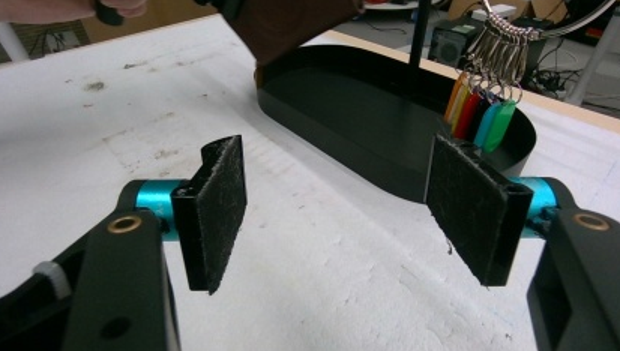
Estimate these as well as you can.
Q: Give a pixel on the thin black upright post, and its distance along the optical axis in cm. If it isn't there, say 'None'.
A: [421, 35], 32.4 centimetres
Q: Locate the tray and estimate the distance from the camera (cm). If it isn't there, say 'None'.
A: [346, 102], 36.4 centimetres
